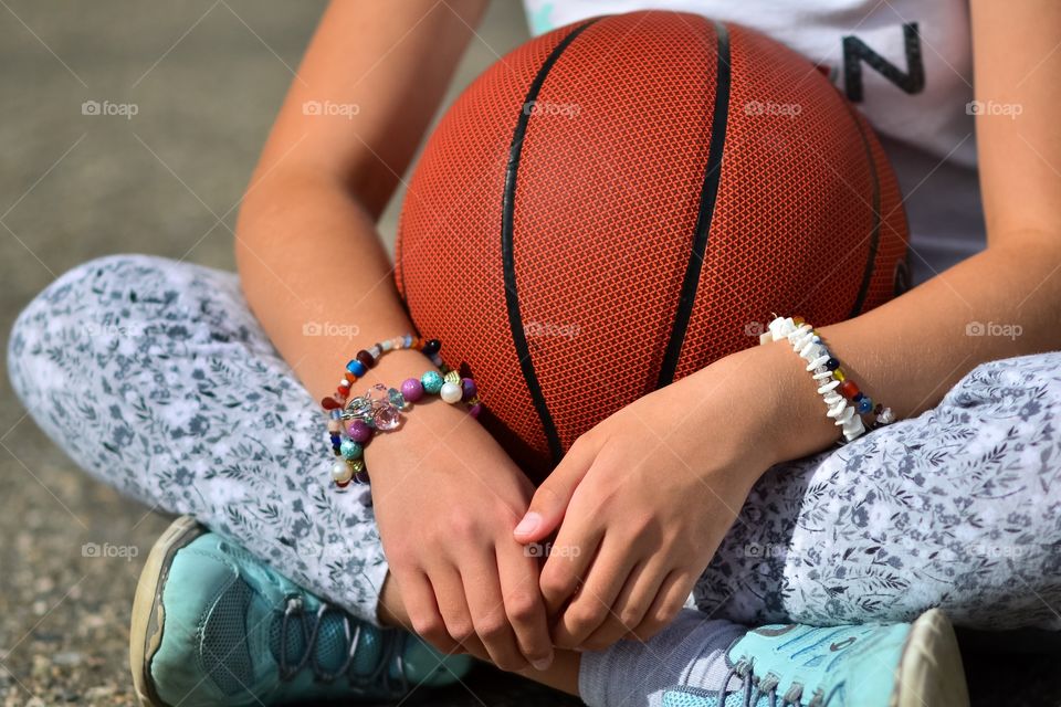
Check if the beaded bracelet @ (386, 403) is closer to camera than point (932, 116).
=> Yes.
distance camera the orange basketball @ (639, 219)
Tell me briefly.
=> About 74.4 cm from the camera.
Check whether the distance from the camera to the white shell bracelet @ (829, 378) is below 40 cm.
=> No.
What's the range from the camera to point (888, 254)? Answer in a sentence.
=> It's 79.1 cm away.
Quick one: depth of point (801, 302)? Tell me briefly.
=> 75.7 cm.
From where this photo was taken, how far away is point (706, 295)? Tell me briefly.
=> Looks like 74.4 cm.
